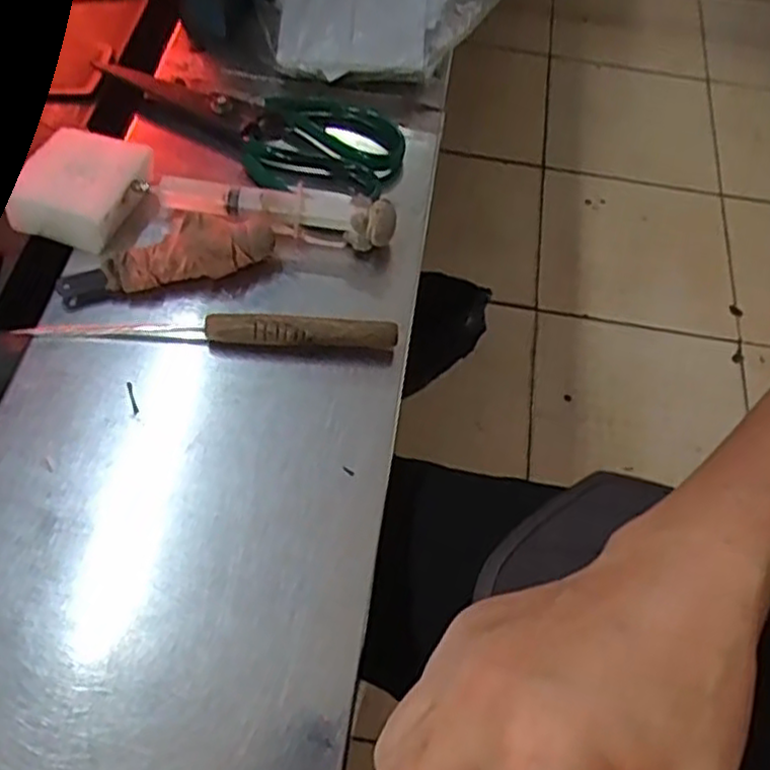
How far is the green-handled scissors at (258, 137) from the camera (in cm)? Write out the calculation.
Opposite edges: (106, 74), (392, 121)
Real size parallel to the image plane ≈ 19.1 cm
Apparent size = sqrt((392 - 106)^2 + (121 - 74)^2) = 290 px
Focal length ≈ 740 px
Distance = focal length * real size / apparent size = 740 * 19.1 / 290 = 48.7 cm
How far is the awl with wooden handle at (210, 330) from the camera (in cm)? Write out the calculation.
Opposite edges: (11, 330), (393, 347)
Real size parallel to the image plane ≈ 20.3 cm
Apparent size = sqrt((393 - 11)^2 + (347 - 330)^2) = 382 px
Distance = focal length * real size / apparent size = 740 * 20.3 / 382 = 39.3 cm
